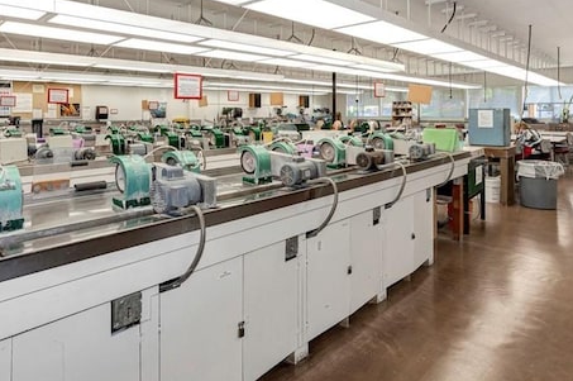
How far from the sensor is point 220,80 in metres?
10.7

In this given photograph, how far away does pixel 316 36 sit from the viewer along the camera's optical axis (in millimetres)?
8212

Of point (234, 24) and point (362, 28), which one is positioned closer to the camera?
point (362, 28)

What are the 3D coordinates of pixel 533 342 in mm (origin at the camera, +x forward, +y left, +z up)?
(2641, -1443, -886)

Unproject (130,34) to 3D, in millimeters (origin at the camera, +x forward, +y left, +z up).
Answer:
(3935, 1510, 1507)

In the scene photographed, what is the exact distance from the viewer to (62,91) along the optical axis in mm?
6057

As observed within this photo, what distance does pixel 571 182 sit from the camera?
8.43 m

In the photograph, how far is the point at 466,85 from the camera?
1253 centimetres

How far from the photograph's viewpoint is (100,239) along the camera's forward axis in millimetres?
1384

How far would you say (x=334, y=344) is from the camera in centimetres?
257

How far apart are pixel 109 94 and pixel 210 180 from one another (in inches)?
498

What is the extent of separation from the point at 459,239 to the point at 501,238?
0.50m

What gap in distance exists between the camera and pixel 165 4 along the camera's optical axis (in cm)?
581

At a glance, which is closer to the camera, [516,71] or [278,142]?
[278,142]

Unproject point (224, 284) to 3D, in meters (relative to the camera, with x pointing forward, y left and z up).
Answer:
(1.88, 0.28, -0.41)

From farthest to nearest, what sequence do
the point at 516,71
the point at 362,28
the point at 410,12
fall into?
the point at 516,71 > the point at 410,12 > the point at 362,28

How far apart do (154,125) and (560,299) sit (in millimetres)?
8024

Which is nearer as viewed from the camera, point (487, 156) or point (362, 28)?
point (362, 28)

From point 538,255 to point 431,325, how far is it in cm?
204

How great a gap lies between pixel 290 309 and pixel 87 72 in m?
8.11

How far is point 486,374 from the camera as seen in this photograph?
2.32m

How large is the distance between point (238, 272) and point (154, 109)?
965cm

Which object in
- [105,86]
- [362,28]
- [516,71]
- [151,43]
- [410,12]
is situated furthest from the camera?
[105,86]
